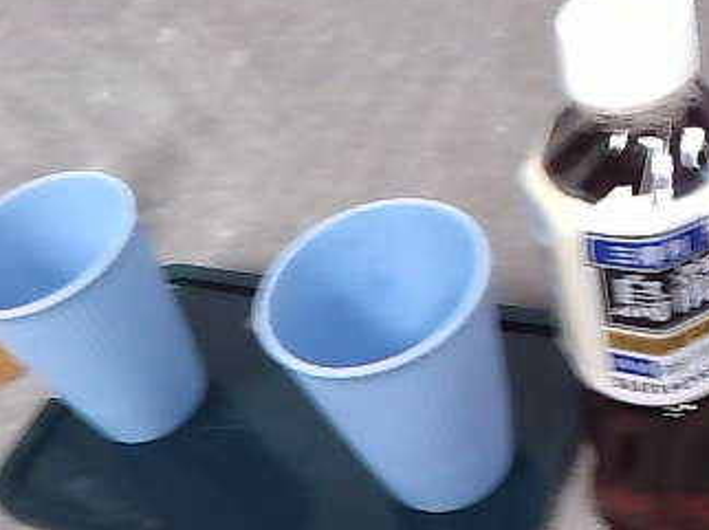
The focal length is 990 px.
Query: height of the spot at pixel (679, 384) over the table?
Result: approximately 0.100 m
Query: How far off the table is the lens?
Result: approximately 0.336 m
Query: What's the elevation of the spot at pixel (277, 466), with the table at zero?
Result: approximately 0.000 m
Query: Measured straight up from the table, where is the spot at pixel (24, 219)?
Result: approximately 0.094 m
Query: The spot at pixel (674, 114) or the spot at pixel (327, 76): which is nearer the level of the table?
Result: the spot at pixel (327, 76)
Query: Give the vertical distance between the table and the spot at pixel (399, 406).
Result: approximately 0.082 m
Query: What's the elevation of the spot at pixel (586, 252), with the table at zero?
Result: approximately 0.154 m
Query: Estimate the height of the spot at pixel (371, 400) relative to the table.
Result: approximately 0.088 m
